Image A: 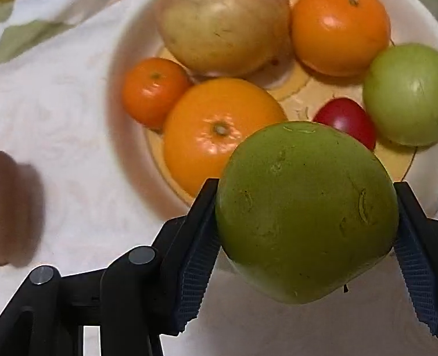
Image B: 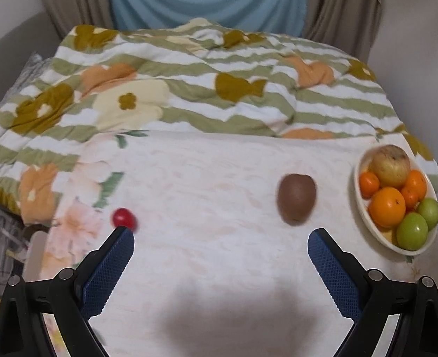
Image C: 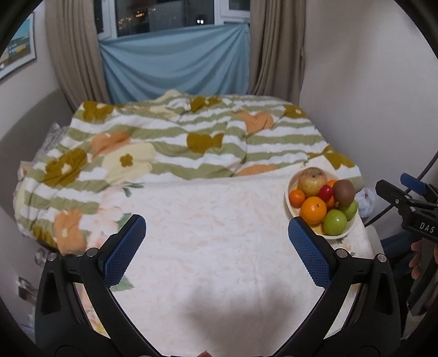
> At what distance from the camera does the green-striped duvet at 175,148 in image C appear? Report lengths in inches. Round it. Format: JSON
{"result_in": 30}
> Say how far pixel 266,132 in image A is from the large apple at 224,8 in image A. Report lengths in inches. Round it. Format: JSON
{"result_in": 3}
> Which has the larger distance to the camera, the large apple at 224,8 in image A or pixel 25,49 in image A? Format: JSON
{"result": "pixel 25,49 in image A"}
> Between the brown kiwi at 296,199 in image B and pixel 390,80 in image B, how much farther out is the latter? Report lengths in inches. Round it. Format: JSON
{"result_in": 22}
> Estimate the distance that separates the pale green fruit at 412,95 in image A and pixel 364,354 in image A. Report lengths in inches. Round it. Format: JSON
{"result_in": 5}
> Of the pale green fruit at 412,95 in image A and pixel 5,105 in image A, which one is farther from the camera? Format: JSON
{"result": "pixel 5,105 in image A"}
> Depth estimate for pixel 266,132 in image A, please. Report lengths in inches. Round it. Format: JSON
{"result_in": 4}
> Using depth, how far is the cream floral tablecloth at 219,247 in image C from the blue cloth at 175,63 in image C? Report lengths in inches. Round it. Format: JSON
{"result_in": 56}
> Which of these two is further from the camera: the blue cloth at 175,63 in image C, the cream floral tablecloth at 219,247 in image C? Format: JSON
{"result": "blue cloth"}
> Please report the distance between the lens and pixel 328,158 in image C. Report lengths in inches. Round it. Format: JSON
{"result_in": 23}
